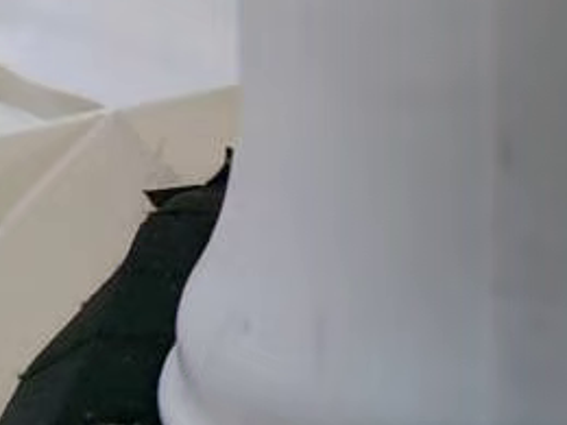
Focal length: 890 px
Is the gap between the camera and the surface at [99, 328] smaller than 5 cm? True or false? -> False.
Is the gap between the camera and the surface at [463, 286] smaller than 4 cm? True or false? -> False.
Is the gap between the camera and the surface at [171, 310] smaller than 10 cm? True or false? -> True.
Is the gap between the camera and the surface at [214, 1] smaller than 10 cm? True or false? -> False.
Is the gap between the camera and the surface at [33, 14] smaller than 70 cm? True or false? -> True.
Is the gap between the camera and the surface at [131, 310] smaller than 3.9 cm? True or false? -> False.
